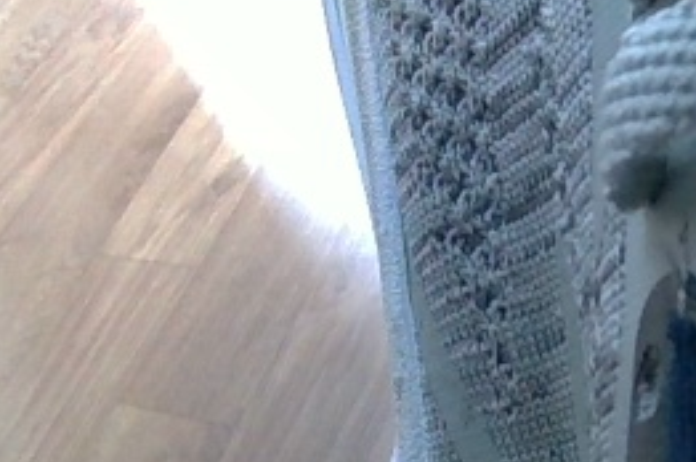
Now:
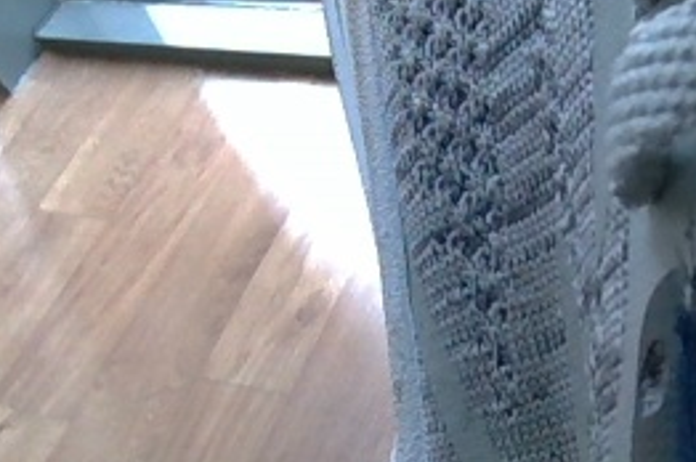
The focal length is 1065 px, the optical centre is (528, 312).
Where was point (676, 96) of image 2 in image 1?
moved
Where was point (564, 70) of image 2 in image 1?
moved
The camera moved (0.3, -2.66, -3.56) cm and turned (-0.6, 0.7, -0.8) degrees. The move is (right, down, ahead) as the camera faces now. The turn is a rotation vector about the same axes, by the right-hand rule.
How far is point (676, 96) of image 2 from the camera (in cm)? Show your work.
In image 1: it moved, so can't triangulate
Estimated depth ≈ 6.3 cm
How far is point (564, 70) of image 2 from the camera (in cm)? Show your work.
In image 1: it moved, so can't triangulate
Estimated depth ≈ 9.7 cm
